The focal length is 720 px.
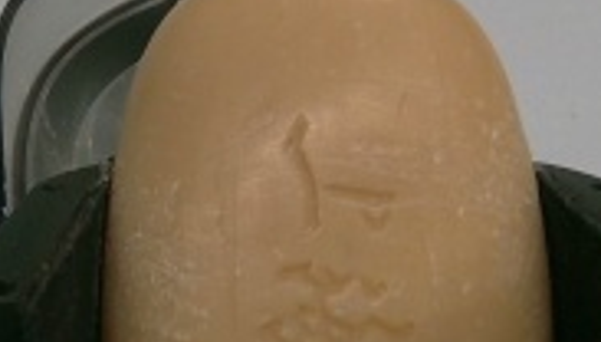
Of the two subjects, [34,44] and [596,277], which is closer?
[596,277]

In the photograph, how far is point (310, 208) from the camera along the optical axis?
2.99 inches

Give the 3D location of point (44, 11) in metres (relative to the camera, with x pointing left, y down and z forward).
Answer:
(0.046, -0.029, 0.124)

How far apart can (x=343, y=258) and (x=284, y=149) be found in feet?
0.044

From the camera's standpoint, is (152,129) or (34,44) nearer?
(152,129)

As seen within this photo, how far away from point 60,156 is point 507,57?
12.7 cm

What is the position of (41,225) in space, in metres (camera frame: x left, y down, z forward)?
(0.029, 0.006, 0.077)

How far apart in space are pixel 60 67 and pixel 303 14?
2.86 inches

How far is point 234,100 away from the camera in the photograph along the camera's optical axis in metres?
0.081

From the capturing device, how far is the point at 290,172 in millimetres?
77

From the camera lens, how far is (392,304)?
7.4 cm

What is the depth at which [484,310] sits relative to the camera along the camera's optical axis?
7.7 centimetres

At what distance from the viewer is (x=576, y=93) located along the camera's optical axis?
0.201 meters

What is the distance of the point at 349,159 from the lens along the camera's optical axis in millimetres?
78

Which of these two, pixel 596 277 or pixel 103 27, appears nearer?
pixel 596 277

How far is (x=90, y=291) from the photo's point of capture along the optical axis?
3.17 inches

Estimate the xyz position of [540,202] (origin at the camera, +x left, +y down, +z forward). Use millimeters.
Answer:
(-30, 4, 92)

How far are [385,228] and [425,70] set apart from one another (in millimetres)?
21

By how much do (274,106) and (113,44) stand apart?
0.077m

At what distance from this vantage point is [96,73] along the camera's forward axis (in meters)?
0.146
